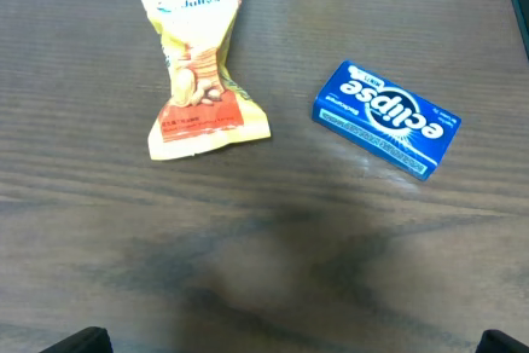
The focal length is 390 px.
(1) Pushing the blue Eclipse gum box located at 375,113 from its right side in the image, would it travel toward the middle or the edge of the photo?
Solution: the middle
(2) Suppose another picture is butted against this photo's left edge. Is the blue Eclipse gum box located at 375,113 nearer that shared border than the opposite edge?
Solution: no
